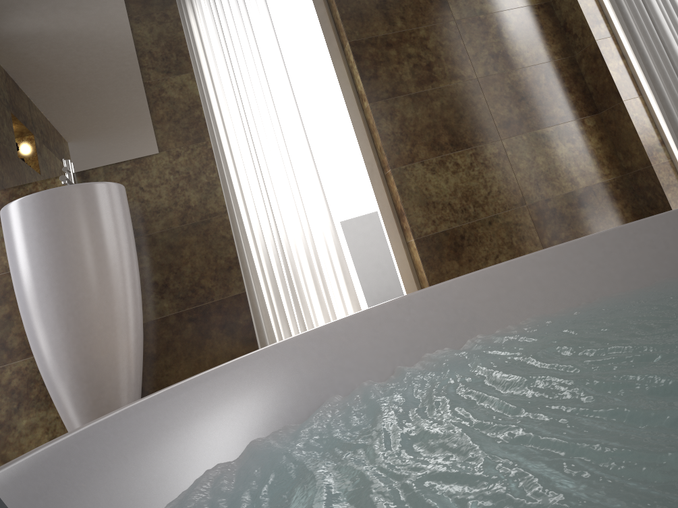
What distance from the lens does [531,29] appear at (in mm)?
3118

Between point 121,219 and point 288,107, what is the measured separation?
967 mm

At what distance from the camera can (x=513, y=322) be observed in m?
1.38

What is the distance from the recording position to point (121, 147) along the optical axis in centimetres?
262

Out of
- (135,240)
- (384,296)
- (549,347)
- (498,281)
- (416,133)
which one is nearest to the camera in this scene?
(549,347)

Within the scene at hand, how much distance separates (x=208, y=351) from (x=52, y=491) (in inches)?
75.8

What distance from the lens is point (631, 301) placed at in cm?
122

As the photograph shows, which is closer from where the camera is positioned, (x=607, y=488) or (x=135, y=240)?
(x=607, y=488)

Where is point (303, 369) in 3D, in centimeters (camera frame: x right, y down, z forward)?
(-7, 21, 120)

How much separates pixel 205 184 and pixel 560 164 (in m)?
1.83

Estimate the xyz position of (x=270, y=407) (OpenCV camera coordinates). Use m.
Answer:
(-0.12, 0.26, 1.10)

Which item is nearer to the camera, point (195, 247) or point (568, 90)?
point (195, 247)

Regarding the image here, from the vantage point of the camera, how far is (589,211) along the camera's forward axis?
10.0 feet

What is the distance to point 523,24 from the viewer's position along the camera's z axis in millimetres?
3112

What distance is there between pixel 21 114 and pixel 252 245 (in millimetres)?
1192

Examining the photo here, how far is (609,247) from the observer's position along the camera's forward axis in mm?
1425

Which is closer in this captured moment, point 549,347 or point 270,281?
point 549,347

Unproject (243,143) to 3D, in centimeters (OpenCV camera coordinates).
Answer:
(-45, -51, 269)

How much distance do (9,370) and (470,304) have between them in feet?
6.44

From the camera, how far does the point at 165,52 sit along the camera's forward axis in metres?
2.71

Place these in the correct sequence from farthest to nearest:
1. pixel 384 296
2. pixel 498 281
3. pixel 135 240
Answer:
pixel 384 296 > pixel 135 240 > pixel 498 281

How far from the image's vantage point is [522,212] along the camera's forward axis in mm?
2984

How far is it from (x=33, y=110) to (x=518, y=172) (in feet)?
7.76
